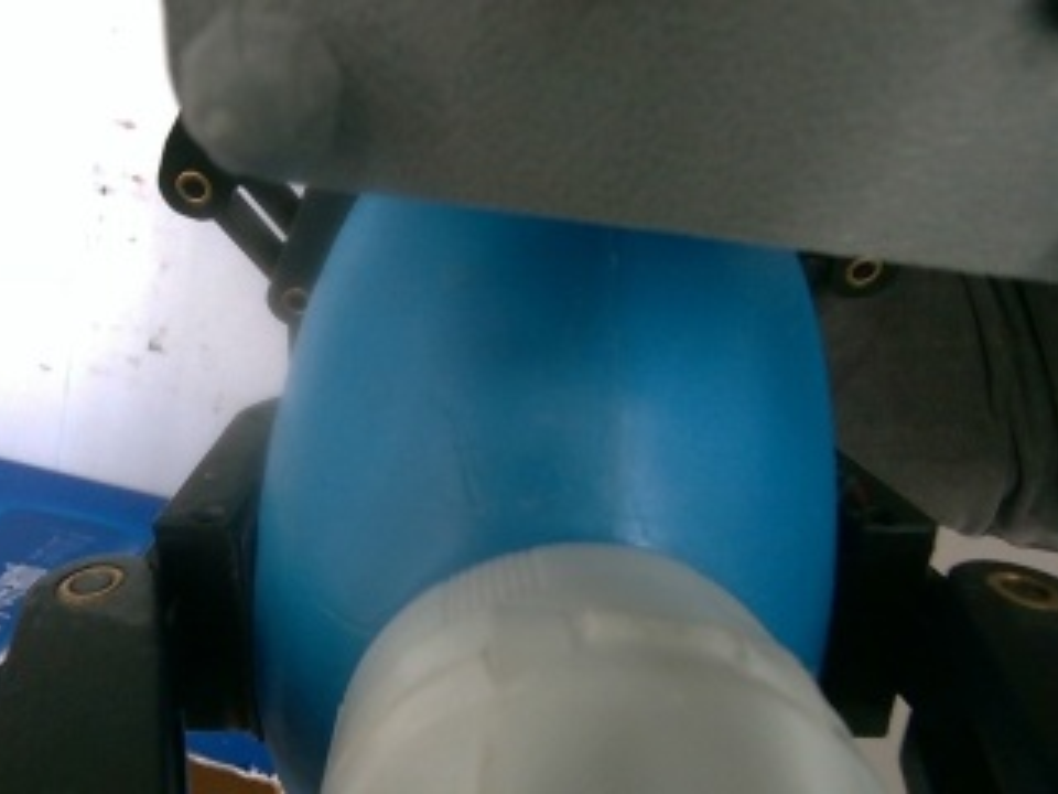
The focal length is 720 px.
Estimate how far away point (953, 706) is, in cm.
6.6
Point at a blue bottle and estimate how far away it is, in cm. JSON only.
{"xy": [557, 388], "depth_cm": 6.7}
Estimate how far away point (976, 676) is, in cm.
6.2
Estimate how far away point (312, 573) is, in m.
0.072
